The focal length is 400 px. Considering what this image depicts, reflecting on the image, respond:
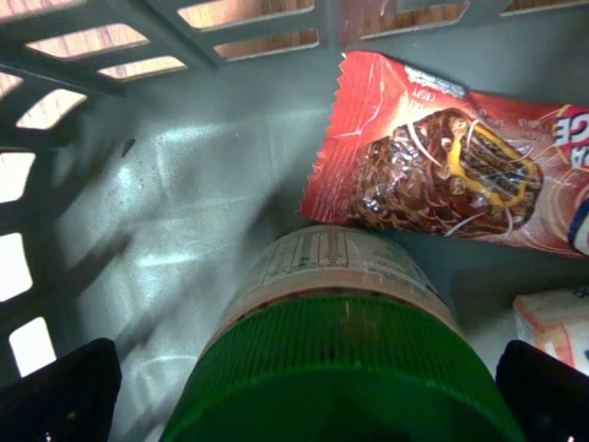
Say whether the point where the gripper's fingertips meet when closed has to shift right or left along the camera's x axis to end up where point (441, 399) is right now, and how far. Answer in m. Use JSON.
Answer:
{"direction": "right", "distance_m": 0.019}

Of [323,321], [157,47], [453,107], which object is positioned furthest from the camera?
[453,107]

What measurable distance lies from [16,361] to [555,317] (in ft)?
0.527

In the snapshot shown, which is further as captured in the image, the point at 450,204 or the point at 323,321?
the point at 450,204

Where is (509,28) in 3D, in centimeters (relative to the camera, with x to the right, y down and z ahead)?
(6.4, -5.7, 11.5)

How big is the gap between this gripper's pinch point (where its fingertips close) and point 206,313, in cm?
6.1

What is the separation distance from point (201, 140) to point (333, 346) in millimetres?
93

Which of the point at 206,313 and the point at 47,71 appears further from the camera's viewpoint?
the point at 206,313

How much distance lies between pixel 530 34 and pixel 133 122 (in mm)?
125

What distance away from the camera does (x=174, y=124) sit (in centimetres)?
13.1

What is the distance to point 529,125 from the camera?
0.111 meters

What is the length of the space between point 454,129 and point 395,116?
17 mm

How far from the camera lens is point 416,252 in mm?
134

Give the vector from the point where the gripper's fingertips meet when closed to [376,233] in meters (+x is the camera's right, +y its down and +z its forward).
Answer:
(0.025, -0.030, 0.033)

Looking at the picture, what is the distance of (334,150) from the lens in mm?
121

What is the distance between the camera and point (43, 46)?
0.081 meters

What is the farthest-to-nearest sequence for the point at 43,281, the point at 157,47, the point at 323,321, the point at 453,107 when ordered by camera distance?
the point at 43,281, the point at 453,107, the point at 157,47, the point at 323,321

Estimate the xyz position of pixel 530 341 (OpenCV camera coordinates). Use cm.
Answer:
(7.2, 3.7, 11.9)

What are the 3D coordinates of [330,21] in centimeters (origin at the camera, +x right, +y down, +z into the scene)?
(0.9, -4.9, 9.7)

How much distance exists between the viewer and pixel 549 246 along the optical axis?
0.372 feet

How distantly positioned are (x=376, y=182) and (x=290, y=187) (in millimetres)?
30

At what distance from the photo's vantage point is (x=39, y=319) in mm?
129

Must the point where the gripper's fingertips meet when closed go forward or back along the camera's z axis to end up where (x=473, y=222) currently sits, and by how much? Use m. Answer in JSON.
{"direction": "forward", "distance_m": 0.018}

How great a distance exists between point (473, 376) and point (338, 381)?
0.077 ft

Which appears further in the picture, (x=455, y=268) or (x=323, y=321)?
(x=455, y=268)

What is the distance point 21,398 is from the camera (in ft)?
0.230

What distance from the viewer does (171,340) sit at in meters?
0.150
